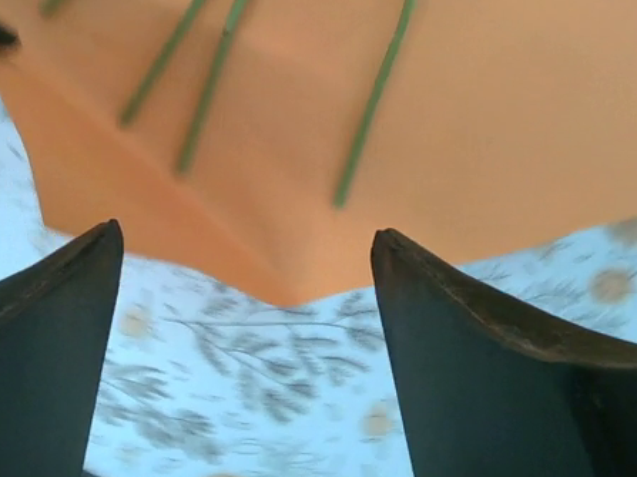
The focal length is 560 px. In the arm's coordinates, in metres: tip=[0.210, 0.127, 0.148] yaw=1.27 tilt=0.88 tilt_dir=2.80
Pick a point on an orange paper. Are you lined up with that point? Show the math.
Orange paper: at (542, 110)
Going straight down, the gripper lands at: (235, 206)
Error right in the image ≈ 0.165 m
Error up in the image ≈ 0.052 m
Image right, in the arm's axes = (cos(yaw), sin(yaw)) = (cos(1.27), sin(1.27)) = (0.296, 0.955)
Image up, in the arm's axes = (-sin(yaw), cos(yaw)) = (-0.955, 0.296)
Move = error right × image right + error up × image up = 0.165 × (0.296, 0.955) + 0.052 × (-0.955, 0.296) = (-0.001, 0.173) m
Goal = tip + move = (0.210, 0.127) + (-0.001, 0.173) = (0.209, 0.300) m
Length of the move = √((-0.001)² + 0.173²) = 0.173 m
Lined up (within 0.02 m)? 0.173 ≥ 0.02, so no
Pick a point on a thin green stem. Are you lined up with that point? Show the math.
Thin green stem: at (352, 161)
Going straight down, the gripper lands at: (235, 206)
Error right in the image ≈ 0.062 m
Error up in the image ≈ 0.024 m
Image right, in the arm's axes = (cos(yaw), sin(yaw)) = (cos(1.27), sin(1.27)) = (0.296, 0.955)
Image up, in the arm's axes = (-sin(yaw), cos(yaw)) = (-0.955, 0.296)
Move = error right × image right + error up × image up = 0.062 × (0.296, 0.955) + 0.024 × (-0.955, 0.296) = (-0.005, 0.066) m
Goal = tip + move = (0.210, 0.127) + (-0.005, 0.066) = (0.205, 0.193) m
Length of the move = √((-0.005)² + 0.066²) = 0.066 m
Lined up (within 0.02 m)? 0.066 ≥ 0.02, so no
